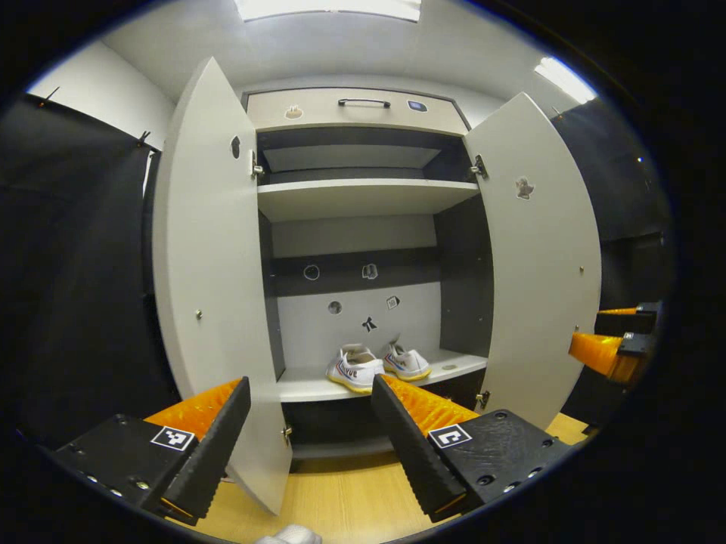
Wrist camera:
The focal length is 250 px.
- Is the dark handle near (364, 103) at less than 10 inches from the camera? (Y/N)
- N
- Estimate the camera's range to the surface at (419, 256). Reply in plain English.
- The depth is 27.8 inches.
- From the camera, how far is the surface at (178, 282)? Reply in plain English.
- The surface at (178, 282) sits about 5.0 inches away.
